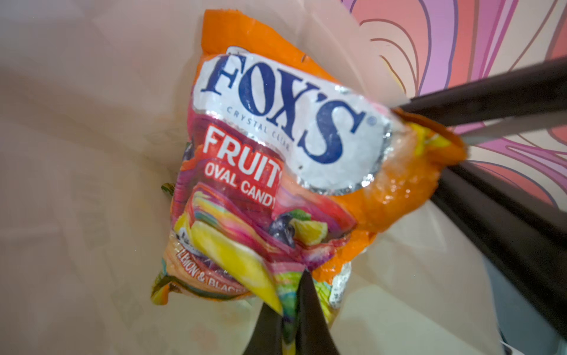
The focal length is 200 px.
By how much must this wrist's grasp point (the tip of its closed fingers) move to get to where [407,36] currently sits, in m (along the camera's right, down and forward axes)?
(0.201, -0.263, 0.232)

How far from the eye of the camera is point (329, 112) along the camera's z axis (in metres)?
0.06

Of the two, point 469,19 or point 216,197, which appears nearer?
point 216,197

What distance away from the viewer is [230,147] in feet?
0.26

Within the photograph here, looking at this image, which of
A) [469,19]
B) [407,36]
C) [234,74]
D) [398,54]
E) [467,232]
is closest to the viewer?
[467,232]

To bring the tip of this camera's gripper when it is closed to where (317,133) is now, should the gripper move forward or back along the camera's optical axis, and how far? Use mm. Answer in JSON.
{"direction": "back", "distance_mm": 28}

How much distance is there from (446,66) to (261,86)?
380 millimetres

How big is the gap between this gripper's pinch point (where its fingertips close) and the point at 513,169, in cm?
47.5

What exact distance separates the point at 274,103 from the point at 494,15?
1.164 ft

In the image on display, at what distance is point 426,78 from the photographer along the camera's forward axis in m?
0.35

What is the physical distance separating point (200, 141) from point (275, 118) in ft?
0.11

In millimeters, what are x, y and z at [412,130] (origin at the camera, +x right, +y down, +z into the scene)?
(39, -12, 61)

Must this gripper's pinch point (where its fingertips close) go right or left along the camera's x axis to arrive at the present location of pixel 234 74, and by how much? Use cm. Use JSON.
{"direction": "left", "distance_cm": 2.0}

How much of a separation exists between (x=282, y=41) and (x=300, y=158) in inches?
2.10

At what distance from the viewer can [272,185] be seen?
0.251 feet

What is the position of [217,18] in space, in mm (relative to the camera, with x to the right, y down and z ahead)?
(-33, -71, 97)

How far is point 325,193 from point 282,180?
16 millimetres

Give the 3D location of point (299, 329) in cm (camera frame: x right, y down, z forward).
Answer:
(0.4, 4.4, 6.0)

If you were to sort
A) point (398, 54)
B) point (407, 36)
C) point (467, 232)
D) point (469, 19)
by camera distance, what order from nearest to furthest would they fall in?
point (467, 232) → point (469, 19) → point (407, 36) → point (398, 54)

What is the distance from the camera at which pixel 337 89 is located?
0.07 meters

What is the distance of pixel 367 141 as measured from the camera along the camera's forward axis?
62 millimetres

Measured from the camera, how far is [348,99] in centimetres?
6.2

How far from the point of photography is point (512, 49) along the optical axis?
254mm

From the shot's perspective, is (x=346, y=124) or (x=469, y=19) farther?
(x=469, y=19)

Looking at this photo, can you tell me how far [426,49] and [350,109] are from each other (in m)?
0.37

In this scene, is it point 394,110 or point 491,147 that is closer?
point 394,110

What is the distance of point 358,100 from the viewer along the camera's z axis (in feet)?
0.20
